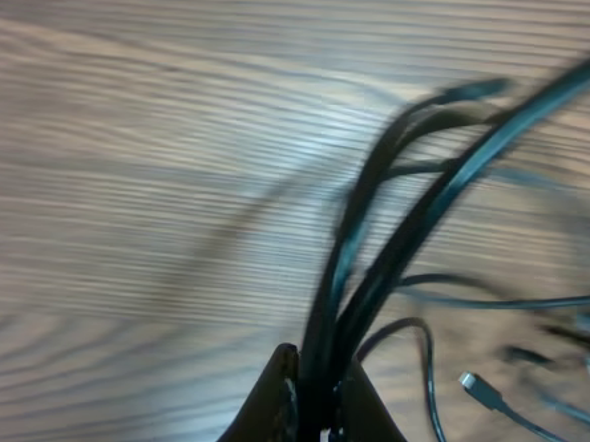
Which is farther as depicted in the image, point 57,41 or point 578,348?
point 578,348

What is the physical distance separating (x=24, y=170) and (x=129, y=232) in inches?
2.58

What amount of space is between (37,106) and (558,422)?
0.383m

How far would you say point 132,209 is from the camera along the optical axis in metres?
0.253

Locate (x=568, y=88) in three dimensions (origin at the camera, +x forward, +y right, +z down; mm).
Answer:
(283, 188, -92)

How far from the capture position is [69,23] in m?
0.250

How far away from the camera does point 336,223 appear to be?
0.266 m

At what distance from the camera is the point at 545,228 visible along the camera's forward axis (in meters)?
0.281

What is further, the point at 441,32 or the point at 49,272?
the point at 441,32

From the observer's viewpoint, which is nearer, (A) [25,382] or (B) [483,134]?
(A) [25,382]

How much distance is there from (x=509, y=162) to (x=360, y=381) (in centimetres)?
25.2

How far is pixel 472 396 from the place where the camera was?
0.905ft

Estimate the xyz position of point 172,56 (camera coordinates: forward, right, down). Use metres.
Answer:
(0.256, -0.071, -0.096)

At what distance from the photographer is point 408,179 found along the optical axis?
270mm

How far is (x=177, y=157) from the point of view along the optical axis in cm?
25.6

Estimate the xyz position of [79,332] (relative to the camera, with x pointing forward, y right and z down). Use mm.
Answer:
(250, -121, 63)

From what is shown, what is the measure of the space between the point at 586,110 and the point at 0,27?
368 mm

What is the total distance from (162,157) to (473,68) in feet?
0.674

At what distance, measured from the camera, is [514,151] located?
0.279 meters

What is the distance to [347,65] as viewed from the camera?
267 millimetres

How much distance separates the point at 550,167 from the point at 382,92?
12.8 centimetres
